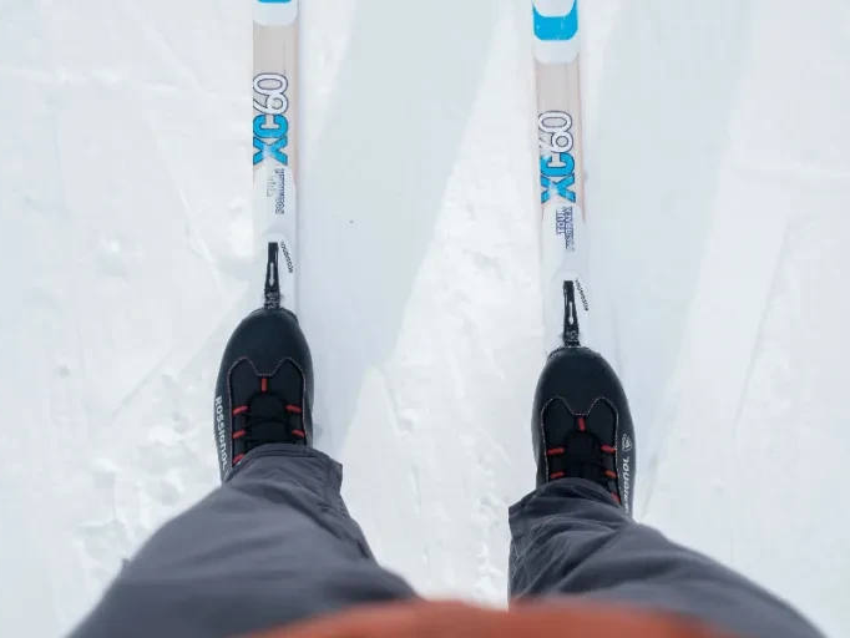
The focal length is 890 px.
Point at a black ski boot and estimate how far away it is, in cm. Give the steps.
Location: (262, 386)
Opposite edges: (223, 480), (281, 309)
Size in the image = √((281 − 223)² + (480 − 309)²) = 181 px
True size ≈ 20.0 cm
Distance from the camera = focal length × true size / size in the image = 890 × 20.0 / 181 = 98.3 cm
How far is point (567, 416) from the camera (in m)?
0.985
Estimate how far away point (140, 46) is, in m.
1.041
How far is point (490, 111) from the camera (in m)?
1.052
